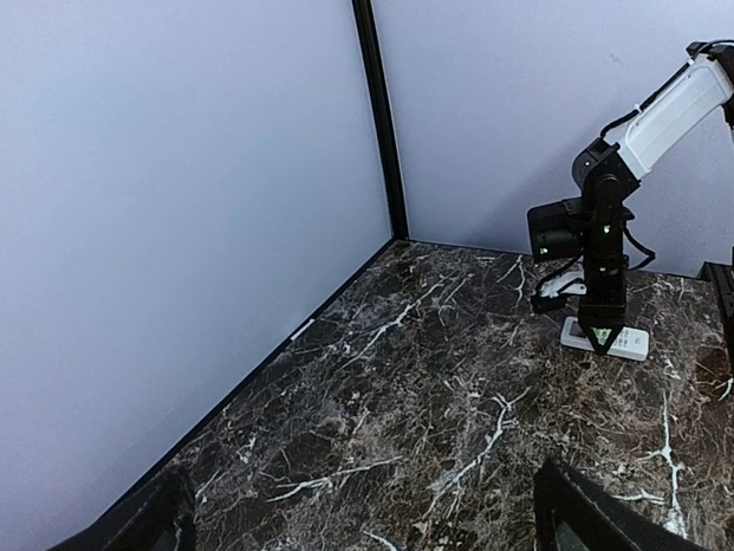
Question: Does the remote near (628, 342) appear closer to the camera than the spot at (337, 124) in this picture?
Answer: yes

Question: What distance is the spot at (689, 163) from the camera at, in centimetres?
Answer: Roughly 57.5 centimeters.

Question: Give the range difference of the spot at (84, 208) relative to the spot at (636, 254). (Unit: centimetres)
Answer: Approximately -33.9 centimeters.

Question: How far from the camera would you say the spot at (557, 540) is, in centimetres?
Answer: It's 7.8 centimeters away.

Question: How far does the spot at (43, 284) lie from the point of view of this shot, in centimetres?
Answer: Around 35.3 centimeters.

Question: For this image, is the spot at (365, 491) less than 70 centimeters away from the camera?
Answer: yes

